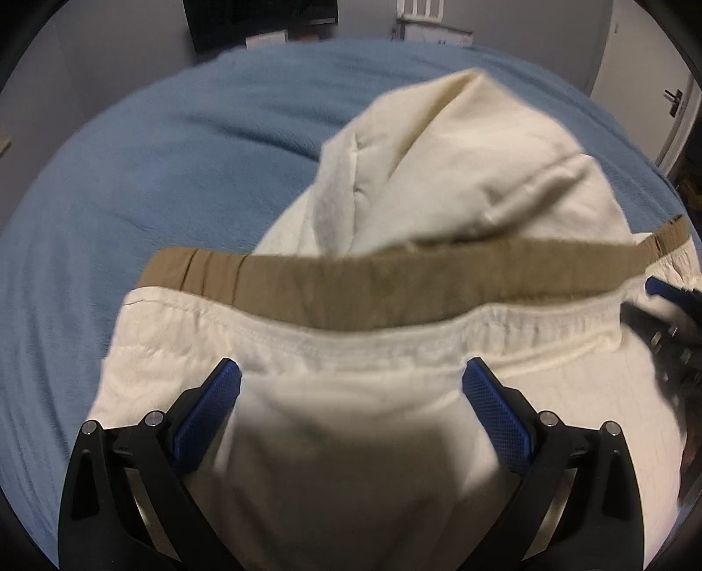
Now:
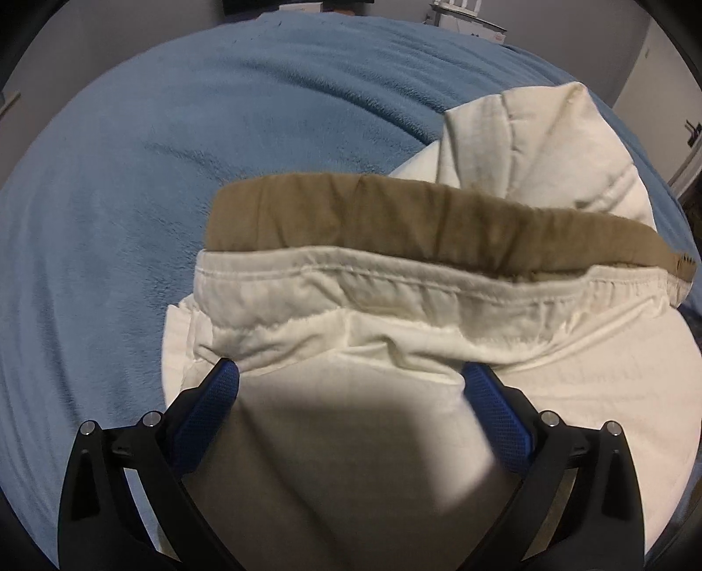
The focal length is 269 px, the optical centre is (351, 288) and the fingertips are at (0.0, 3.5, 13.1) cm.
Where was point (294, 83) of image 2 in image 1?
[225, 133]
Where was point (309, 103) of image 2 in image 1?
[235, 153]
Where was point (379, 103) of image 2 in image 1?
[297, 140]
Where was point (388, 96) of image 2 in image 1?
[309, 130]
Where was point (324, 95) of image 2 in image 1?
[248, 142]
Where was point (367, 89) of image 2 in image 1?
[289, 127]
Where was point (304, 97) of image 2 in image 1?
[231, 147]
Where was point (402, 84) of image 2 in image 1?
[329, 111]
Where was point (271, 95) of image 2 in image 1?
[203, 151]
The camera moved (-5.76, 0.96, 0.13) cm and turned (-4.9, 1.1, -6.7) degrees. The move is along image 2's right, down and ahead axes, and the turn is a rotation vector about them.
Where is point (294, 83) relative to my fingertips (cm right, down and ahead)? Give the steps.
Same point in image 1: (225, 133)
Lens distortion: too large to triangulate
Estimated depth: about 20.7 cm
Right of the camera: about -5.8 cm
Down from the camera: about -20.5 cm
From the fingertips = (right, down, depth) - fingertips = (-5.8, -20.5, 20.7) - (0.0, 3.5, 13.1) = (-5.8, -24.0, 7.6) cm
Between the fingers? no
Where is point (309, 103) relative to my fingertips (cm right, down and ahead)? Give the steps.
Same point in image 1: (235, 153)
Lens distortion: too large to triangulate
Estimated depth: about 19.3 cm
Right of the camera: about -3.7 cm
Down from the camera: about -16.2 cm
From the fingertips = (right, down, depth) - fingertips = (-3.7, -16.2, 19.3) - (0.0, 3.5, 13.1) = (-3.7, -19.7, 6.2) cm
Between the fingers? no
